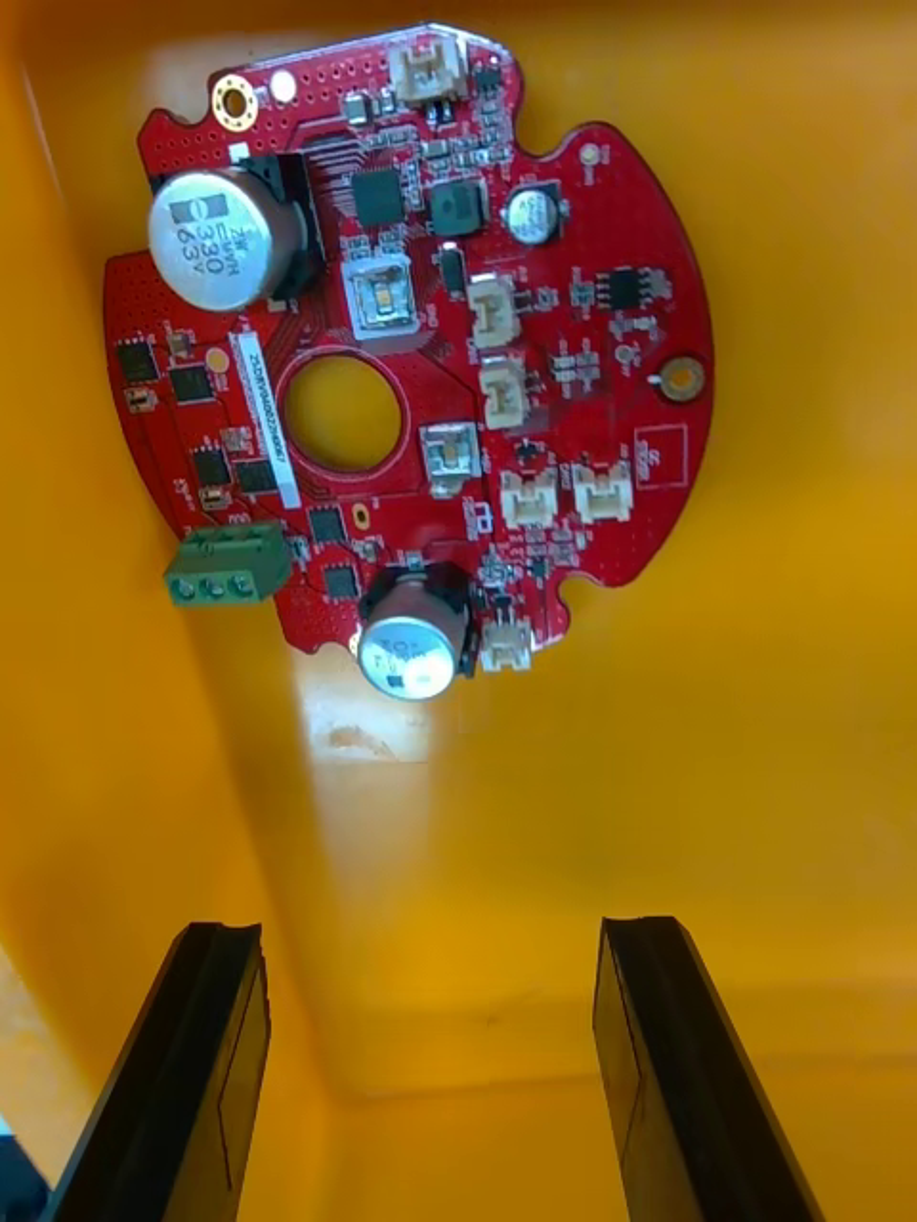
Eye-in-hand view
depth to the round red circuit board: 110 millimeters
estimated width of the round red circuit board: 91 millimeters
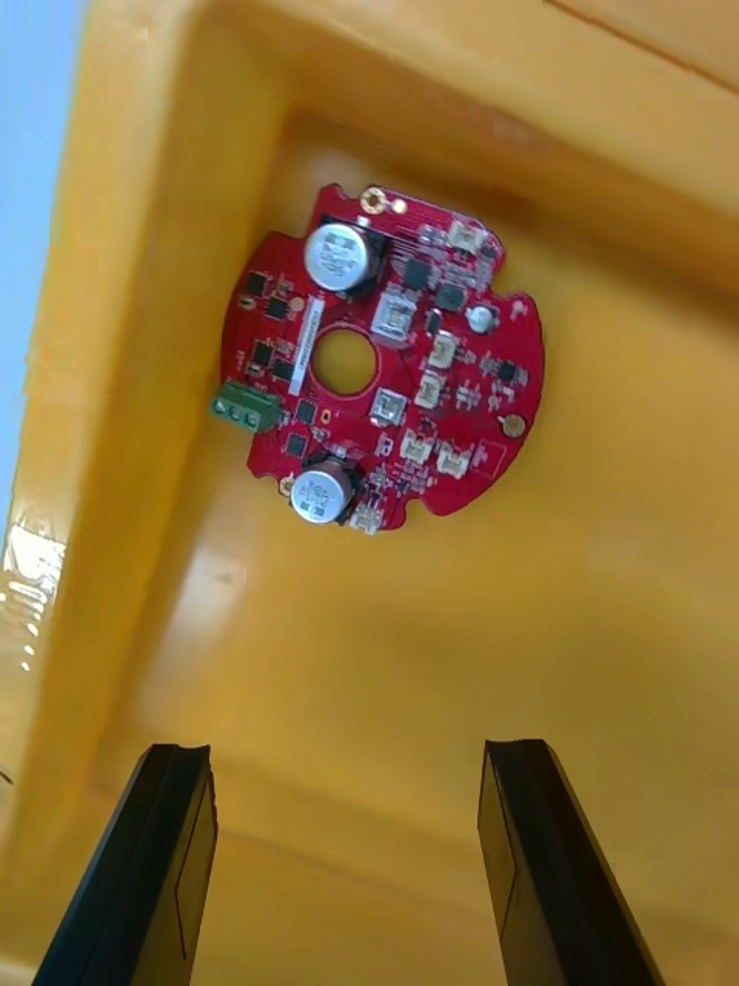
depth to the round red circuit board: 167 millimeters
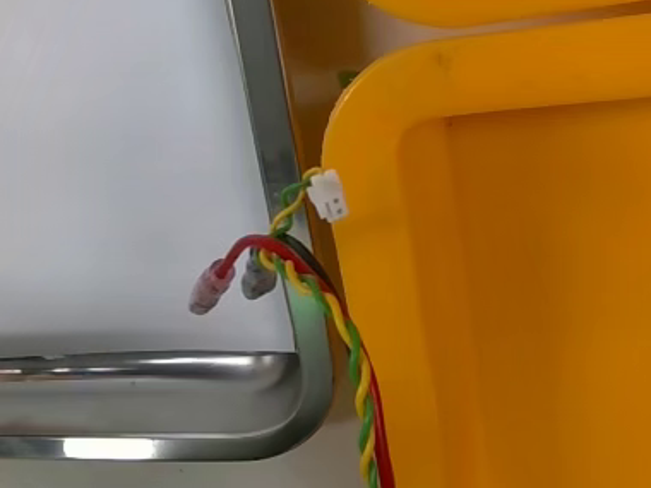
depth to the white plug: 139 millimeters
